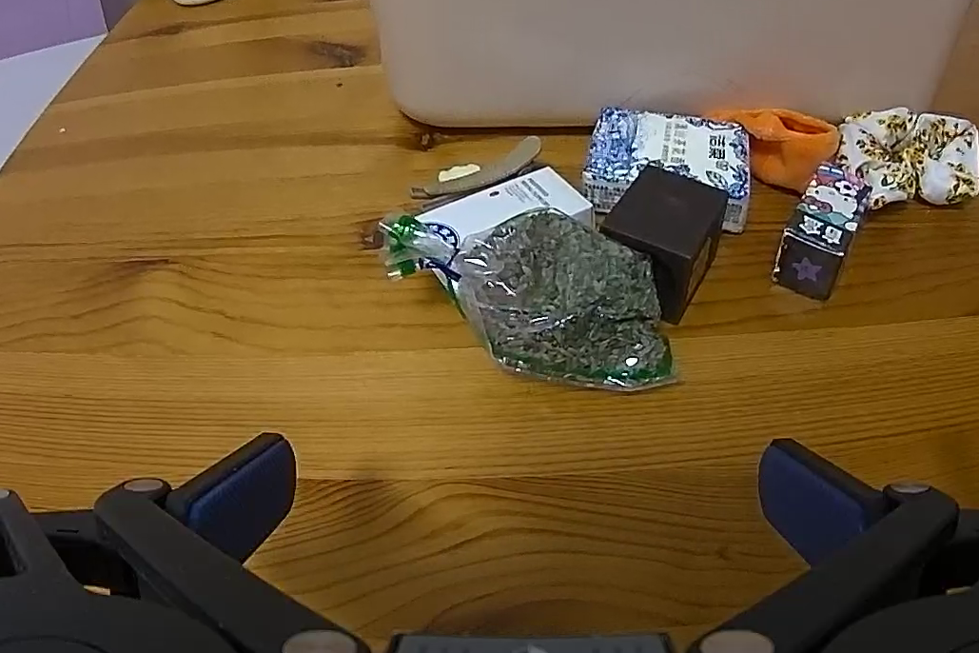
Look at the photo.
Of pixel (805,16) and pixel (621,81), pixel (805,16) is higher.
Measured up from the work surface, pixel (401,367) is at 0.000 metres.
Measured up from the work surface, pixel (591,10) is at 0.066 metres.
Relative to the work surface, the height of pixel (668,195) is 0.031 metres.
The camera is 0.181 metres above the work surface.
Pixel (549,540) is 0.000 metres above the work surface.
